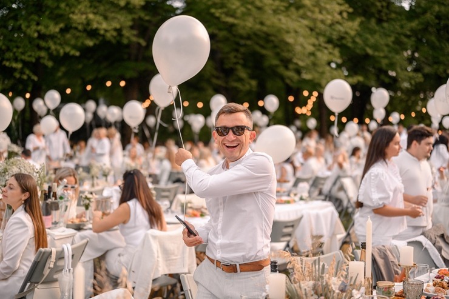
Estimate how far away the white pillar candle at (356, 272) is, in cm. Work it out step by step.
Edges: (356, 261), (356, 283)
Actual span ≈ 11.0 cm
Apparent span = 283 − 261 = 22 px
Focal length ≈ 580 px
Depth = focal length × actual span / apparent span = 580 × 11.0 / 22 = 290.0 cm
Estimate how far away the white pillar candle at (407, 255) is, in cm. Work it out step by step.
Edges: (406, 245), (406, 266)
Actual span ≈ 11.9 cm
Apparent span = 266 − 245 = 21 px
Depth = focal length × actual span / apparent span = 580 × 11.9 / 21 = 328.7 cm
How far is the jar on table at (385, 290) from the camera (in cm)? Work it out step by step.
Edges: (376, 289), (394, 289)
Actual span ≈ 10.1 cm
Apparent span = 394 − 376 = 18 px
Depth = focal length × actual span / apparent span = 580 × 10.1 / 18 = 325.4 cm
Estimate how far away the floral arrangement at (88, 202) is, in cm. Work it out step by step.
Edges: (86, 192), (86, 210)
Actual span ≈ 20.0 cm
Apparent span = 210 − 192 = 18 px
Depth = focal length × actual span / apparent span = 580 × 20.0 / 18 = 644.4 cm
